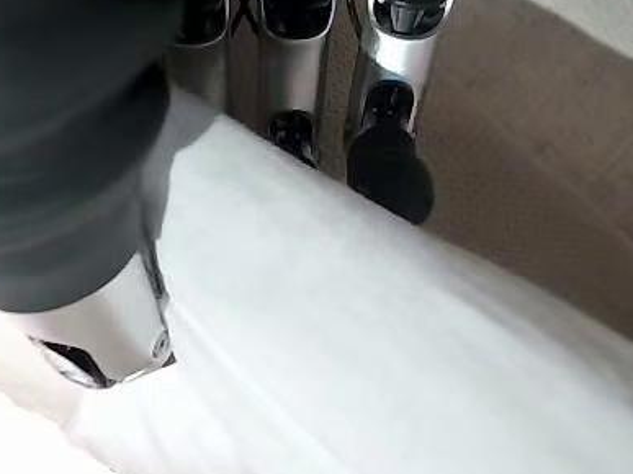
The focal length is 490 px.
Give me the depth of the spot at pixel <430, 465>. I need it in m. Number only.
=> 0.097
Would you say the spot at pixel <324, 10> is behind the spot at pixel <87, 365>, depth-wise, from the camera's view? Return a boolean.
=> True
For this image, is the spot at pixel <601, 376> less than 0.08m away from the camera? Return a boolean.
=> False
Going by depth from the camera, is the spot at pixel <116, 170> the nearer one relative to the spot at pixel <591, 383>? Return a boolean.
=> True
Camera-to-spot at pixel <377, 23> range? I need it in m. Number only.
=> 0.115
